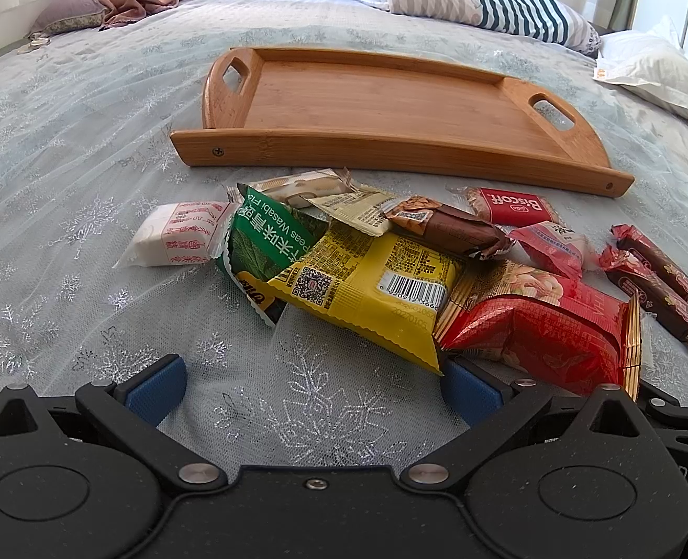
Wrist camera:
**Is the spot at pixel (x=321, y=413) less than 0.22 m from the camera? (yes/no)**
yes

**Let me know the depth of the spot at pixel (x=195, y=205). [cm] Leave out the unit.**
17.7

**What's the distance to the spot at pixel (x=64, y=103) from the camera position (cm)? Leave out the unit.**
31.3

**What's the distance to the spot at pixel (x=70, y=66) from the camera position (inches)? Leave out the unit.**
16.7

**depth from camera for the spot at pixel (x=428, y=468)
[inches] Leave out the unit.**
2.5

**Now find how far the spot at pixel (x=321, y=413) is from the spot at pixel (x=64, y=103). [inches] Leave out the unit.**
16.5

